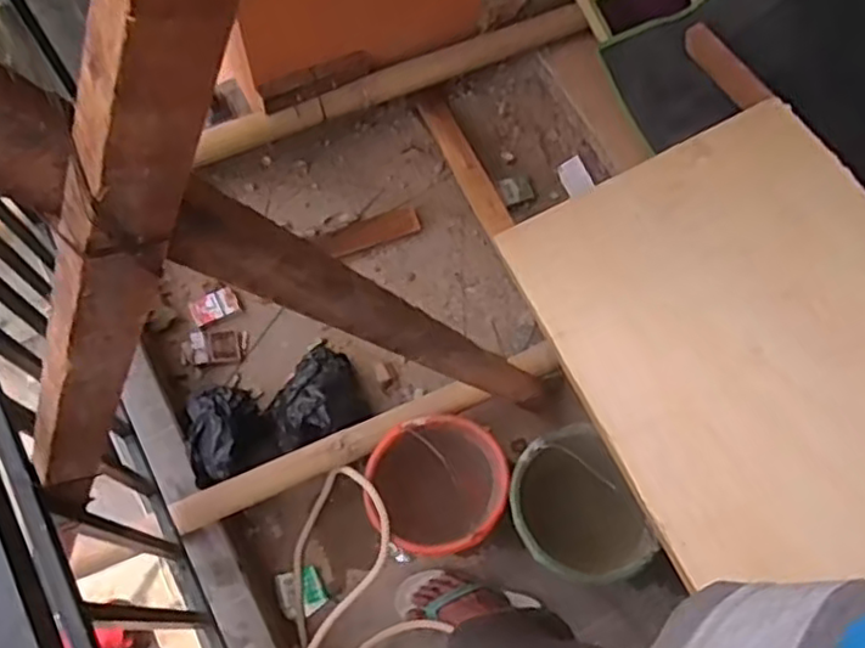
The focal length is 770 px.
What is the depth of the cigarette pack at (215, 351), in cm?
155.9
